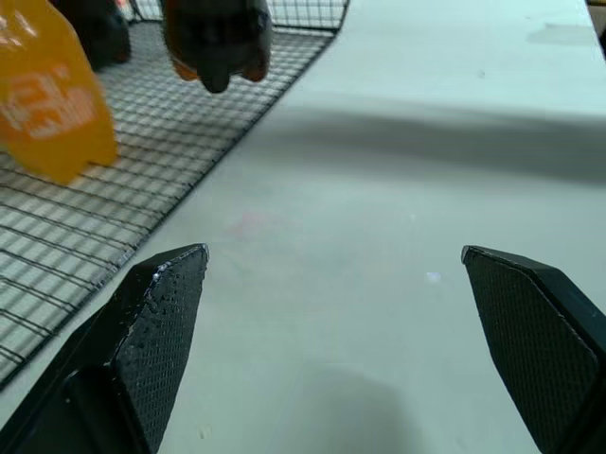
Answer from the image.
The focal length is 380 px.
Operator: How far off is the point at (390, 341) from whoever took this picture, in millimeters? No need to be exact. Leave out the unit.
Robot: 139
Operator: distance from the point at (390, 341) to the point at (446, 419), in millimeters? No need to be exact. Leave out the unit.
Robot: 31
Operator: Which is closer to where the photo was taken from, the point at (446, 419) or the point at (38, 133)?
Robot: point at (446, 419)
